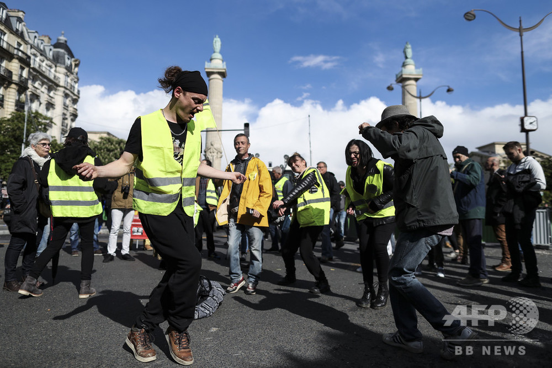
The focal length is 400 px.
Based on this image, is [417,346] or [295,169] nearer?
[417,346]

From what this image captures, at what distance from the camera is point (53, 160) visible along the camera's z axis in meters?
4.76

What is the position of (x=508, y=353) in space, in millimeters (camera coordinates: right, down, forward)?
(1676, 1220, 2910)

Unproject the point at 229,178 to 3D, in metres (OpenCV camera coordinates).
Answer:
(-0.38, -0.04, 3.27)

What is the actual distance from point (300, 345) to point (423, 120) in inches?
75.0

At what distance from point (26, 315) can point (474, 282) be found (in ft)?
17.6

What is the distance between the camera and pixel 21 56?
44.2m

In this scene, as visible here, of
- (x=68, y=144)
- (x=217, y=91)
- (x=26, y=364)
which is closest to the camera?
(x=26, y=364)

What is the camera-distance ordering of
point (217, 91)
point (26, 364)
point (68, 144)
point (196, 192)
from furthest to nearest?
1. point (217, 91)
2. point (196, 192)
3. point (68, 144)
4. point (26, 364)

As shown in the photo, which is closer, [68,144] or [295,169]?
[68,144]

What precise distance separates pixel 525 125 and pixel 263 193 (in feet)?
37.9

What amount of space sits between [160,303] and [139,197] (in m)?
0.77

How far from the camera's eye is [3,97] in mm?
40812

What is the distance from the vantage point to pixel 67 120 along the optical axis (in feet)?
189

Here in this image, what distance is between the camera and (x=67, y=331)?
3373 millimetres

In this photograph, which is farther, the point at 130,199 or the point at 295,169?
the point at 130,199

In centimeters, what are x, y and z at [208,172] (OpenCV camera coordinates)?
(-56, -9, 332)

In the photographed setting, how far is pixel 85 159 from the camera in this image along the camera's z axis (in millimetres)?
4750

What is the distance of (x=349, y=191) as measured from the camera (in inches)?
185

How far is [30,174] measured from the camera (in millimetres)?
4930

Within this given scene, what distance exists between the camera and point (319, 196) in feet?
17.6

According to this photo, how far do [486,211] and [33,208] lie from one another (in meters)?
6.60

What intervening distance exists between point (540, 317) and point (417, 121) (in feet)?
8.07
